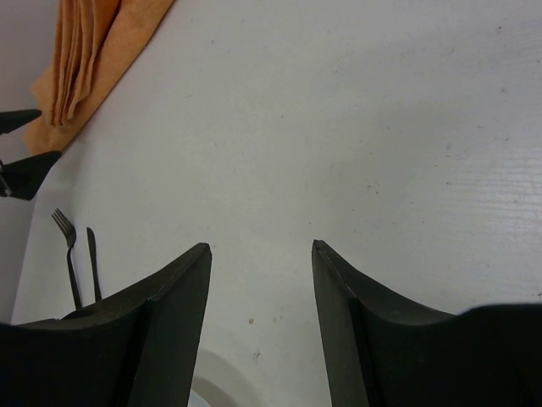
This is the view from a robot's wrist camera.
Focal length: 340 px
quick q: the table located at (381, 127) under 160 mm from the cam? Nope.
